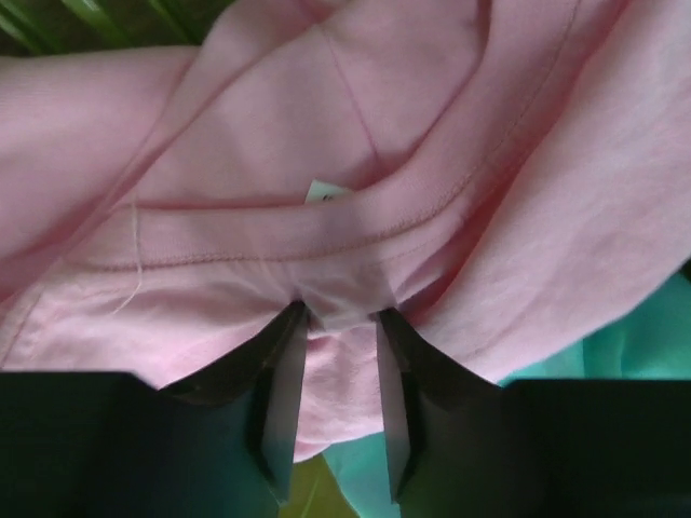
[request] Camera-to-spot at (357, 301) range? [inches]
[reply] 5.0 inches.
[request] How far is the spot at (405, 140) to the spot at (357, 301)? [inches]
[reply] 1.9 inches.
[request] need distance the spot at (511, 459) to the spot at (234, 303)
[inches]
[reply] 4.2 inches.
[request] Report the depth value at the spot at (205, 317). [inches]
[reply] 5.1 inches.
